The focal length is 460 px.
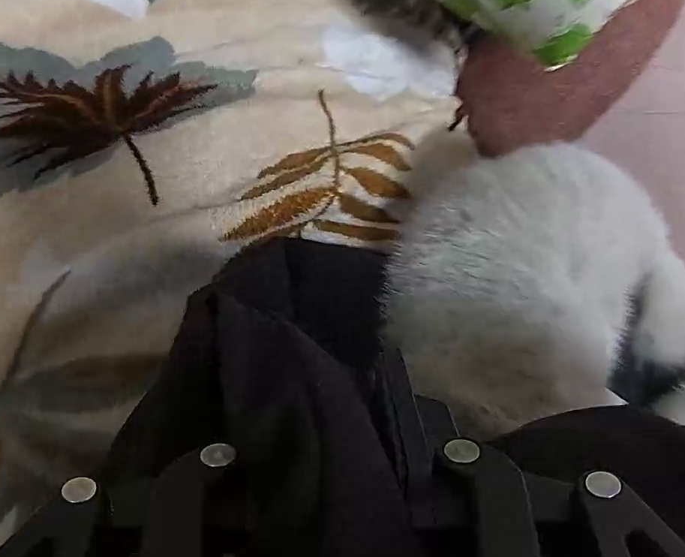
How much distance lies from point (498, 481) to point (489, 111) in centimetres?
30.1

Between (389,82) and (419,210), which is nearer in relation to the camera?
(419,210)

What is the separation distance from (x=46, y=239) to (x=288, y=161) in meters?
0.125

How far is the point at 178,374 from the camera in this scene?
13.1 centimetres

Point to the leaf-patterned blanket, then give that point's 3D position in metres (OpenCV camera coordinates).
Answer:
(58, 164), at (-0.133, -0.051, 0.182)

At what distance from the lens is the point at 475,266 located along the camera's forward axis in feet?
0.645

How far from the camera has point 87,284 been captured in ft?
0.566

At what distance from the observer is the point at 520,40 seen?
0.193m

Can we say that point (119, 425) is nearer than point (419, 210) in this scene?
Yes

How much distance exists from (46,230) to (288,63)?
0.502ft

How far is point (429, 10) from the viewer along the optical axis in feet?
0.939

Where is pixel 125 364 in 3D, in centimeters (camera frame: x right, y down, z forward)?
(-9.2, 3.8, 17.9)

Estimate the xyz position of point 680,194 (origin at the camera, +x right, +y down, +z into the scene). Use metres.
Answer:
(0.265, -0.061, 0.287)

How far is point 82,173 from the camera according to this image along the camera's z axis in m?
0.187

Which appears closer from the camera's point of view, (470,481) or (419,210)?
(470,481)

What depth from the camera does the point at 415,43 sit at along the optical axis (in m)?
0.287

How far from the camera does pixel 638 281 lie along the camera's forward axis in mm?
225

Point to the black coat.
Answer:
(298, 420)

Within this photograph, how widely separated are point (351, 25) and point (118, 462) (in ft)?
0.868
